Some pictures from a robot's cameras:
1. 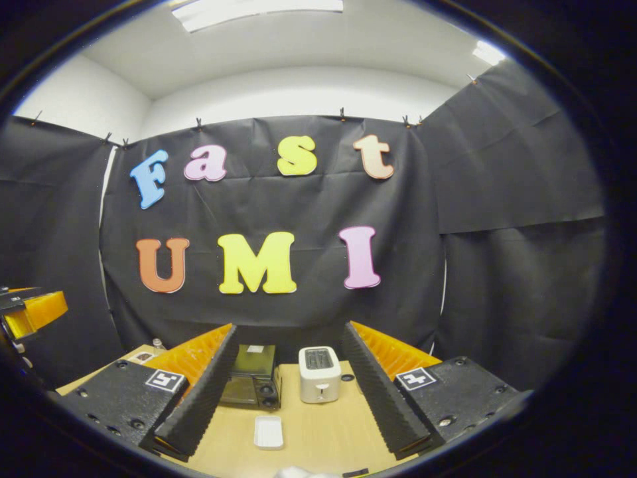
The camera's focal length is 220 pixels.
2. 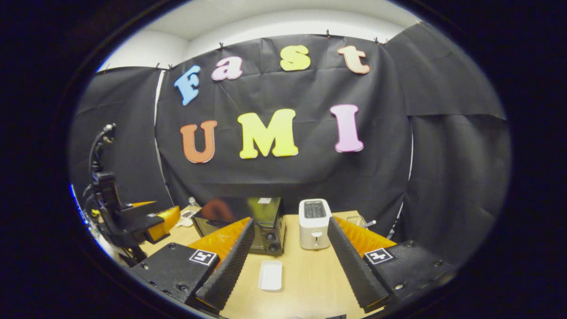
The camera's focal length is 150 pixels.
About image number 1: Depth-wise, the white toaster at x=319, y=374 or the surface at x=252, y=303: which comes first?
The white toaster at x=319, y=374
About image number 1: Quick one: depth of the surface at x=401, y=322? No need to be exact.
About 92 centimetres
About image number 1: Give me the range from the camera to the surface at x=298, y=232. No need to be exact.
About 94 centimetres
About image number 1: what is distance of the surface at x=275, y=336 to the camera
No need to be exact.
About 85 centimetres
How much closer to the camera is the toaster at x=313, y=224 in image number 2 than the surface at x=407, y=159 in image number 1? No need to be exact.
58 centimetres
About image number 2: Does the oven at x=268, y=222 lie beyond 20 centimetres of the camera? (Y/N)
Y
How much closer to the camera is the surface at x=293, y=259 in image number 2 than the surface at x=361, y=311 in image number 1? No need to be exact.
46 centimetres
